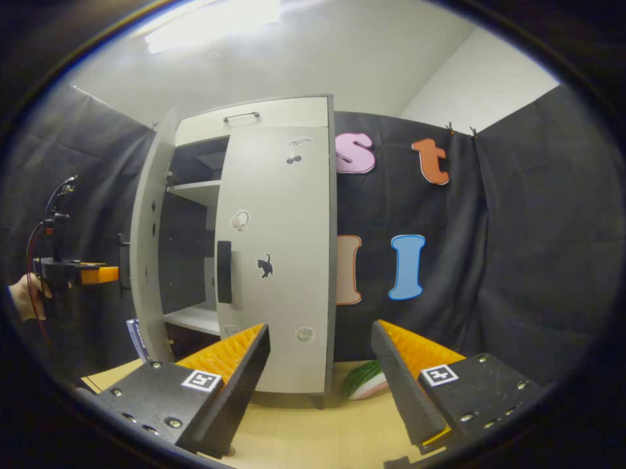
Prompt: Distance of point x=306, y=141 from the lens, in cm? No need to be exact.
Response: 49

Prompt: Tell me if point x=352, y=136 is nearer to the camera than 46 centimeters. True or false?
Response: false

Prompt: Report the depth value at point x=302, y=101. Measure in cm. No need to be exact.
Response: 52

